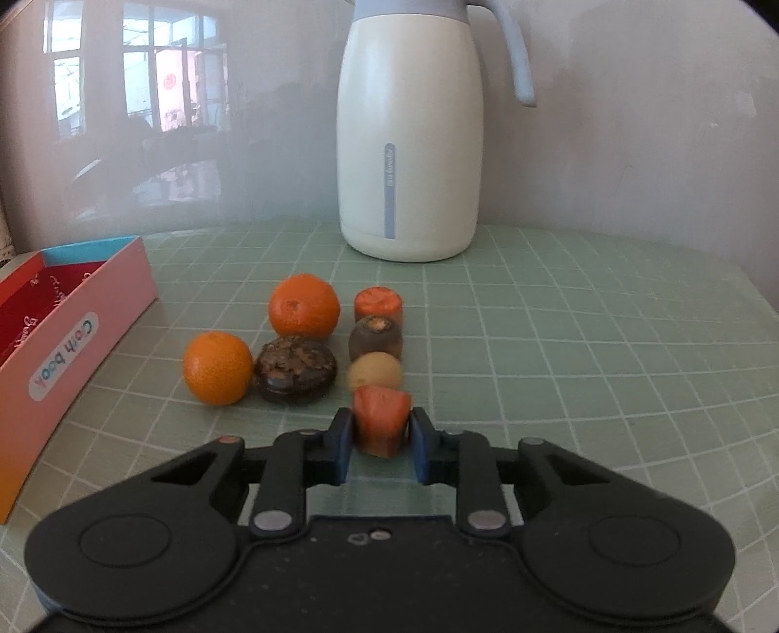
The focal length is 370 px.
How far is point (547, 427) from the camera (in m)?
0.164
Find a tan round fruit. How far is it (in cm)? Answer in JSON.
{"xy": [374, 372], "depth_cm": 16.3}
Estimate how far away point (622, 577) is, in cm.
3.7
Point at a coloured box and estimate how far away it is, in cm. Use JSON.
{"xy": [73, 341], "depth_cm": 17.0}
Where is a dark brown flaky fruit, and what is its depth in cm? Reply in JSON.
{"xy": [294, 370], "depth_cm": 17.0}
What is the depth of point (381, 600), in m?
0.040
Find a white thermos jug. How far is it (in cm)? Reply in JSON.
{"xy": [409, 141], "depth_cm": 24.1}
